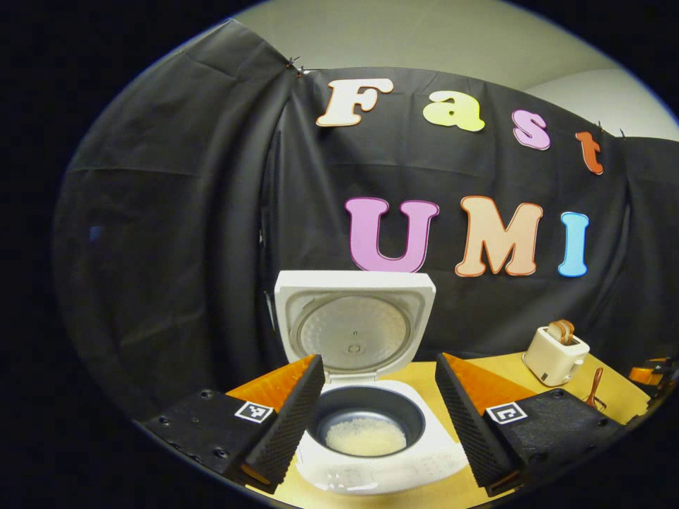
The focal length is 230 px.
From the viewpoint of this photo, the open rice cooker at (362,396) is 13 in away.
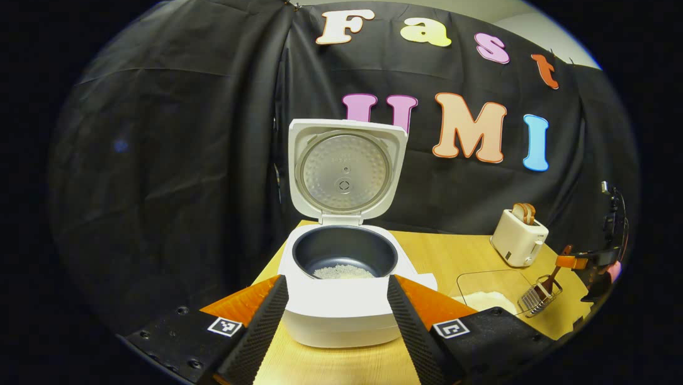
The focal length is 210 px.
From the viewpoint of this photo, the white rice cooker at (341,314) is 7 in away.
